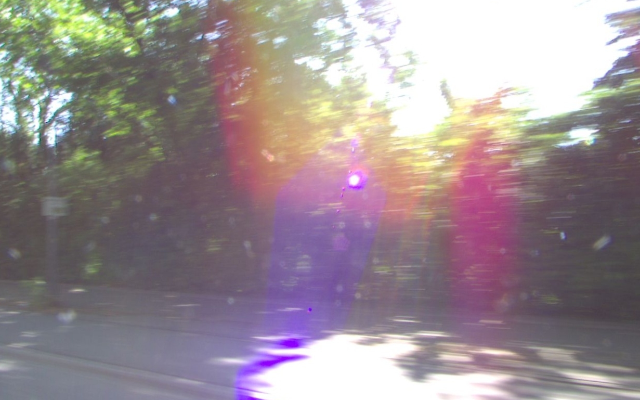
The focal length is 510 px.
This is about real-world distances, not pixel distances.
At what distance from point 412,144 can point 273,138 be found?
3.40m

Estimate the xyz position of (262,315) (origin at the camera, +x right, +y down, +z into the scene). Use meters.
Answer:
(-1.16, 2.27, 10.23)

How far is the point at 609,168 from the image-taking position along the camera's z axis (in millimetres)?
9051

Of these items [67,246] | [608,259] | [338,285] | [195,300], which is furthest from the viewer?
[67,246]

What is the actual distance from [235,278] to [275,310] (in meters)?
2.26

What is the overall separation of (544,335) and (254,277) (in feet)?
22.9

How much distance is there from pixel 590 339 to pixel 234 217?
27.2ft

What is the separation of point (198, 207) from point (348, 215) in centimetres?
400

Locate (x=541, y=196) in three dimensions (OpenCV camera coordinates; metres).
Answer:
(4.02, -0.06, 9.26)

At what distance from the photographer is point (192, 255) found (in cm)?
1381

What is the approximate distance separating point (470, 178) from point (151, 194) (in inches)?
349

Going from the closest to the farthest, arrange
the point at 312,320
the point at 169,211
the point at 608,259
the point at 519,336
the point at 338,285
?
the point at 519,336 < the point at 608,259 < the point at 312,320 < the point at 338,285 < the point at 169,211

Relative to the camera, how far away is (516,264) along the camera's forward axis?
9556mm

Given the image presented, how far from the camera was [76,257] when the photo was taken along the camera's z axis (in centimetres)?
1677

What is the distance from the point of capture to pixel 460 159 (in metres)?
10.7

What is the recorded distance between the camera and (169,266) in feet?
46.7

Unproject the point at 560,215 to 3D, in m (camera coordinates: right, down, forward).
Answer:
(4.21, 0.27, 8.92)

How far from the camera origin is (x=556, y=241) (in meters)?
8.81

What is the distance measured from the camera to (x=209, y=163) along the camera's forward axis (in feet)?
47.1

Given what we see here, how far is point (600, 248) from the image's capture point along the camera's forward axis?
8.57m

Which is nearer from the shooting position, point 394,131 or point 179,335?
point 179,335

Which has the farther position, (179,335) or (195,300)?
(195,300)
